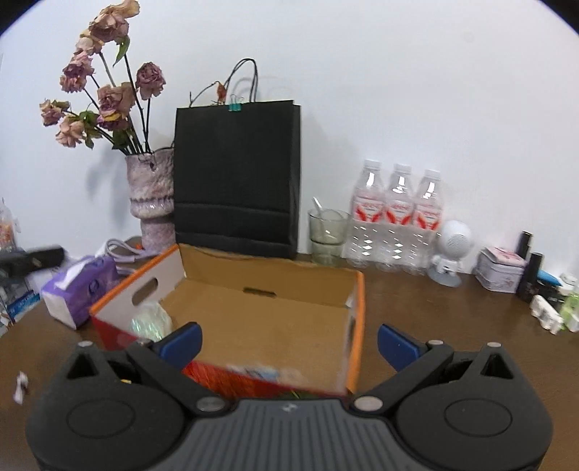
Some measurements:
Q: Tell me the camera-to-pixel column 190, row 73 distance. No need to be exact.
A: 49 cm.
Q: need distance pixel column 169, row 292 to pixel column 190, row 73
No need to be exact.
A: 50 cm.
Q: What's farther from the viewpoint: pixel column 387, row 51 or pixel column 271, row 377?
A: Pixel column 387, row 51.
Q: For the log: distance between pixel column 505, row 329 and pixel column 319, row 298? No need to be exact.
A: 36 cm.
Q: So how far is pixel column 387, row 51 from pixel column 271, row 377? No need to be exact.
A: 61 cm.
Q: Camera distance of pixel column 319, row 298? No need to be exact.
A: 44 cm.
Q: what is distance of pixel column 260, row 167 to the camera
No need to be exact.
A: 46 cm.
